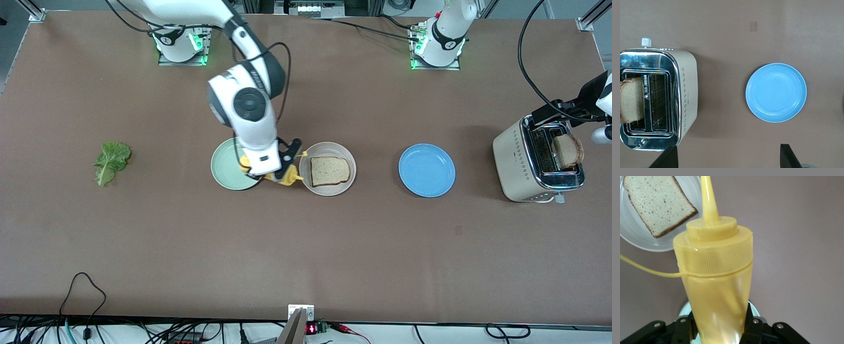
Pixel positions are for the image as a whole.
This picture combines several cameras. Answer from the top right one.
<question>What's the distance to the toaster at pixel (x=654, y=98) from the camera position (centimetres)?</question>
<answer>42.6 cm</answer>
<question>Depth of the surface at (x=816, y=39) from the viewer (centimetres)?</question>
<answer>54.0 cm</answer>
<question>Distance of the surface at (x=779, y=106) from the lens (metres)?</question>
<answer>0.576 m</answer>
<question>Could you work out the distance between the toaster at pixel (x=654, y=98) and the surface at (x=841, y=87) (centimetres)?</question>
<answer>57.3 cm</answer>
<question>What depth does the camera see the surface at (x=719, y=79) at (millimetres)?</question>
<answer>578 mm</answer>
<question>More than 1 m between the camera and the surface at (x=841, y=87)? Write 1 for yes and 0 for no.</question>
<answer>0</answer>
